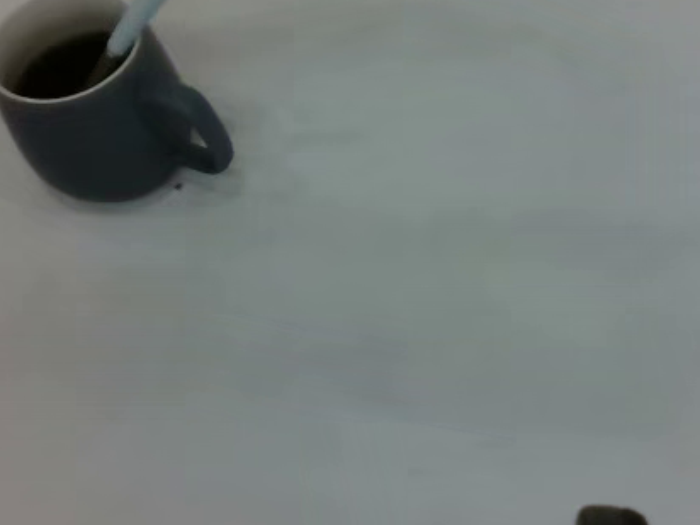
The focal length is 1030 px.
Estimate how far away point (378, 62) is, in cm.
59.4
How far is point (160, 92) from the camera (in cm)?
50.7
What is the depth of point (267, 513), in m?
0.477
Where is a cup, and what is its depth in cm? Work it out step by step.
Position in the image: (111, 141)
Edges: (28, 162), (165, 54)
Apparent span = √((165 − 28)² + (162 − 54)²) = 174 px
True span ≈ 8.9 cm
Depth = focal length × true span ÷ apparent span = 1030 × 8.9 ÷ 174 = 52.7 cm
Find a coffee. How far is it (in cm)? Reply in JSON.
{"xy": [58, 73], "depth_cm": 51.9}
